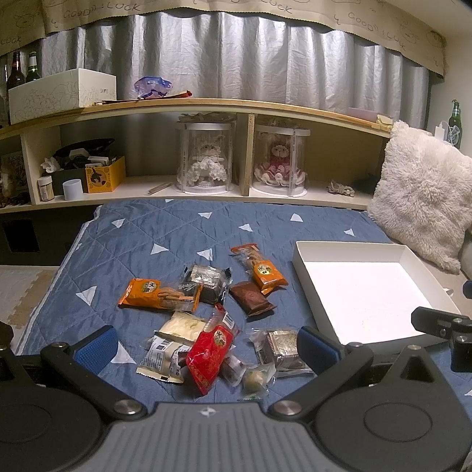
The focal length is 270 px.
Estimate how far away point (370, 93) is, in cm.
83.2
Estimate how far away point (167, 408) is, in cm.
6.0
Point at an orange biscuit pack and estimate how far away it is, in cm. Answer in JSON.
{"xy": [263, 271], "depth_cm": 49.8}
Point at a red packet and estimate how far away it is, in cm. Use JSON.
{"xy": [207, 354], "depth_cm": 31.6}
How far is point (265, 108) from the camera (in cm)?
63.4
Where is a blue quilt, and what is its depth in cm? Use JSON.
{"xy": [132, 238], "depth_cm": 58.7}
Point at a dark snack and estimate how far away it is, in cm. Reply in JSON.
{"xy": [247, 294], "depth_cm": 46.8}
